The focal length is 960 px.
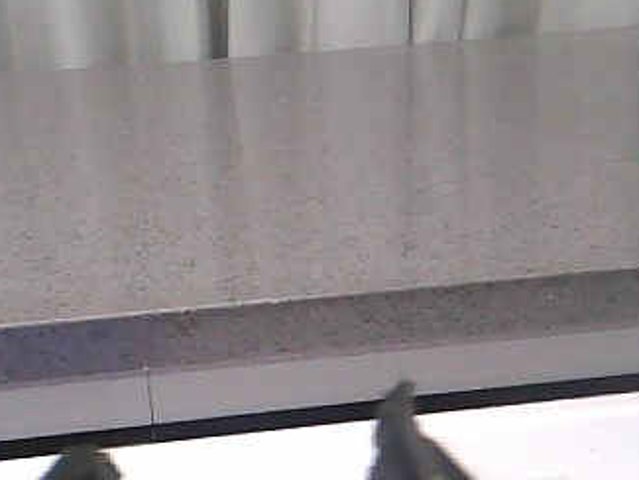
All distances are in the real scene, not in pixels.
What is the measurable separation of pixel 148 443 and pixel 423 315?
0.646ft

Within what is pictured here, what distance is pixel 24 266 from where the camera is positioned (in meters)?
0.64

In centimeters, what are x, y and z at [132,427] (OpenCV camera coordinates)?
(-12.1, 12.2, 61.5)

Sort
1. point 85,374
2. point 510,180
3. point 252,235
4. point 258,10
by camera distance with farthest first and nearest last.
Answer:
point 258,10
point 510,180
point 252,235
point 85,374

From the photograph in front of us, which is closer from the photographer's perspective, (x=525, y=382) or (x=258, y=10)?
(x=525, y=382)

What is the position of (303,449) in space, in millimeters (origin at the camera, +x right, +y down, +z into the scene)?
(-10, 132, 605)

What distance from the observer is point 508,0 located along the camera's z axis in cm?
124.6

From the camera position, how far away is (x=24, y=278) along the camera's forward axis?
62.3 centimetres

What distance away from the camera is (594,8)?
1265 millimetres

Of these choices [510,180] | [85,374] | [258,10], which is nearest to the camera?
[85,374]

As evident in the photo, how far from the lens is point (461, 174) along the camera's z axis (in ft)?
2.56

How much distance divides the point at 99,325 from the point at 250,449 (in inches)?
4.94

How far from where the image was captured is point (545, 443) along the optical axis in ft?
2.01

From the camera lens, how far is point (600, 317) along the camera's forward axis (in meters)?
0.63

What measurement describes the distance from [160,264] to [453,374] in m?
0.21

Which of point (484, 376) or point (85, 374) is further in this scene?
point (484, 376)

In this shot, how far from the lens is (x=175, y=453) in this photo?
0.60m

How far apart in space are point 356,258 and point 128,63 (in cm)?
65.2

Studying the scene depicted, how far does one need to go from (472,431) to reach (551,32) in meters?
0.75

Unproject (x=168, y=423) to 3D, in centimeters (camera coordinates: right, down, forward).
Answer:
(-9.9, 12.0, 62.0)

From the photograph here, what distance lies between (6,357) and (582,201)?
416mm

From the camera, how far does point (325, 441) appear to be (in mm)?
614

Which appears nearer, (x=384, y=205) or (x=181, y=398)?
(x=181, y=398)
